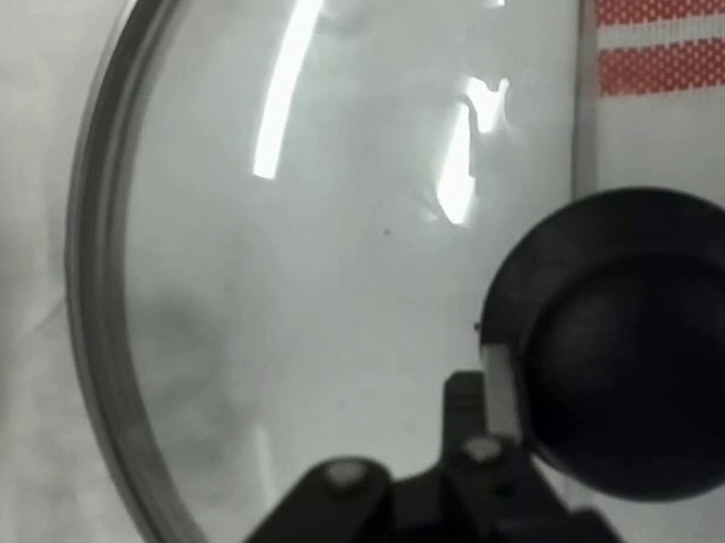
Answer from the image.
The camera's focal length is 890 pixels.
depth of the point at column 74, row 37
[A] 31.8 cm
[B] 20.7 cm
[B]
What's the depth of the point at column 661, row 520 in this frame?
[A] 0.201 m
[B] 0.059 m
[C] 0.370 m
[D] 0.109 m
[A]
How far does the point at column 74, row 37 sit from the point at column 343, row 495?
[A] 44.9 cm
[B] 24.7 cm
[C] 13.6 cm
[C]
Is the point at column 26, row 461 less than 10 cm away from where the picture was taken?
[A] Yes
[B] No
[B]
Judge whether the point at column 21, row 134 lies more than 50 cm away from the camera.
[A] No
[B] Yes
[A]
